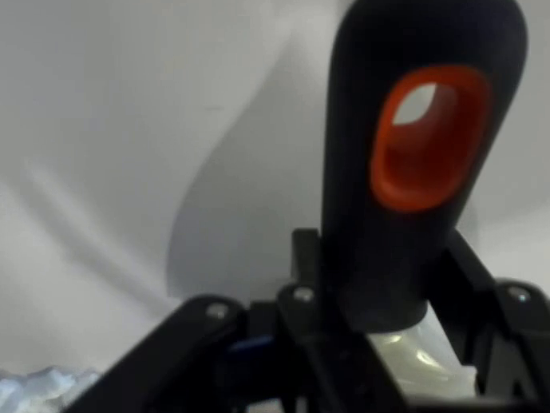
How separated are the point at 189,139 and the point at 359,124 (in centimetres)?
11.4

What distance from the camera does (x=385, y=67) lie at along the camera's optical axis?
11.0 cm

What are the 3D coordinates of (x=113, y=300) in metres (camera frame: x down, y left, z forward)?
(0.047, 0.080, 0.289)

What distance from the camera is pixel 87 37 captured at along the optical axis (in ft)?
0.633

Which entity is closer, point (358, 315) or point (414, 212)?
point (414, 212)

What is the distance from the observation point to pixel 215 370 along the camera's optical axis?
0.111 meters

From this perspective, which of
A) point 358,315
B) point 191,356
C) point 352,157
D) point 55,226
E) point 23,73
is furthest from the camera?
point 55,226

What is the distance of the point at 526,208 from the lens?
0.253 m

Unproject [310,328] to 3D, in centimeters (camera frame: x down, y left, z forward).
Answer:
(2.3, -0.7, 11.2)

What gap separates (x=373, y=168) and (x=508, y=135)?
119mm

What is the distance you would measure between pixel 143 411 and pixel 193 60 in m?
0.137

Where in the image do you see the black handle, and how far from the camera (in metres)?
[422,18], 0.104 metres

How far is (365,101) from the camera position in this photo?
0.384 feet

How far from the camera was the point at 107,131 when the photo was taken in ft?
0.720

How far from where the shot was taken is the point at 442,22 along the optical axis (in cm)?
10.4

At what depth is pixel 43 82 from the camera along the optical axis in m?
0.204

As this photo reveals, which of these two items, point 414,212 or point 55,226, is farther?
point 55,226

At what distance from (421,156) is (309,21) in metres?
0.078
